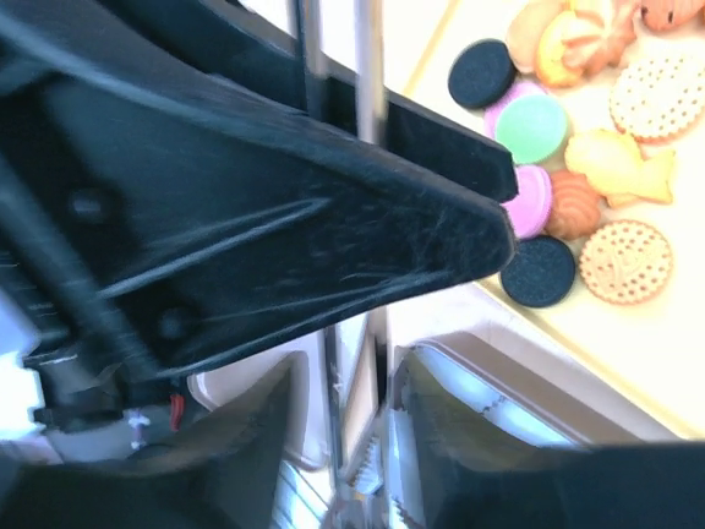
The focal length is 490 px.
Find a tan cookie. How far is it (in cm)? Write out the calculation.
Pixel: (660, 94)
Opposite edges: (654, 57), (666, 138)
Size in pixels = sqrt((666 - 654)^2 + (138 - 57)^2) = 82 px
True size ≈ 4.6 cm
Distance from the camera = focal length * true size / size in pixels = 490 * 4.6 / 82 = 27.5 cm
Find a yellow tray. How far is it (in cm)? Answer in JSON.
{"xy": [676, 352], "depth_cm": 27.0}
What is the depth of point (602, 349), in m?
0.292
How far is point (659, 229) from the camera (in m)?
0.273
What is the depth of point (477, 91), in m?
0.319
